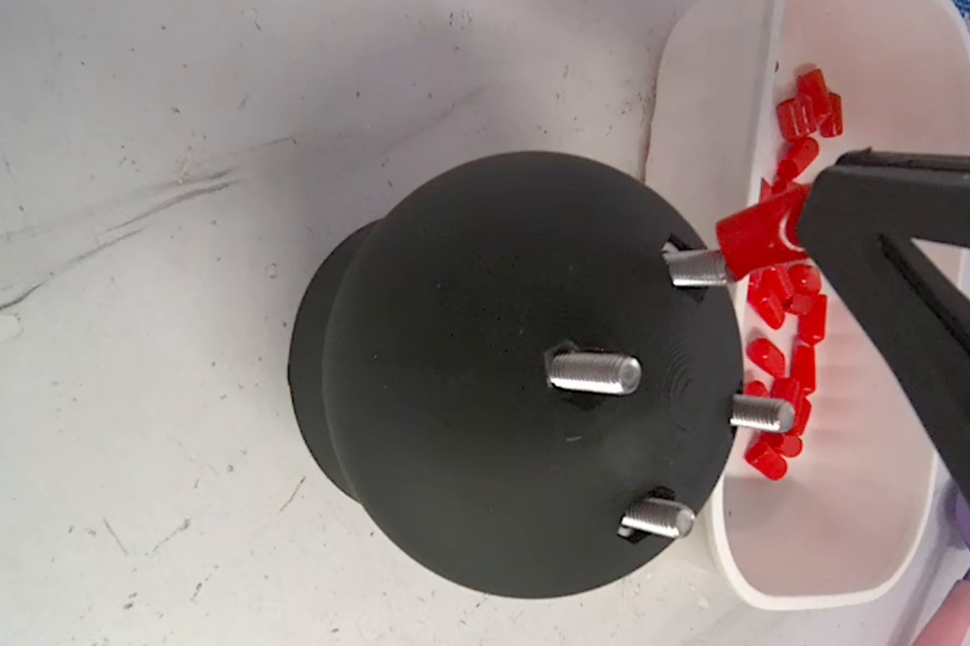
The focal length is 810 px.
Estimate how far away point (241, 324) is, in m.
0.248
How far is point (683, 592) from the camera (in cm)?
38.2
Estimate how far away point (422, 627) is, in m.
0.298
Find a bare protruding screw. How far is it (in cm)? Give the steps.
Position in the image: (609, 375)
Endpoints: (547, 370), (640, 375)
Apparent size = √((640 − 547)² + (375 − 370)²) = 93 px
True size ≈ 2.0 cm
Depth = focal length × true size ÷ apparent size = 810 × 2.0 ÷ 93 = 17.4 cm
